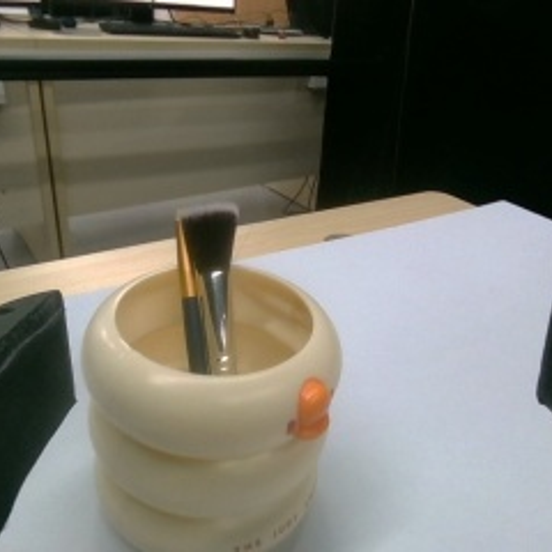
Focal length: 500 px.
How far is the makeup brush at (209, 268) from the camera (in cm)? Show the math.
Actual size ~ 6.8 cm
Opposite edges: (209, 205), (209, 362)
Size in the image = 362 - 205 = 157 px
Depth = focal length * actual size / size in the image = 500 * 6.8 / 157 = 21.7 cm
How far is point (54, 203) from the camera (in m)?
1.418
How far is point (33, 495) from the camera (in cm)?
22.8
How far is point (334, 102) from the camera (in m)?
1.372
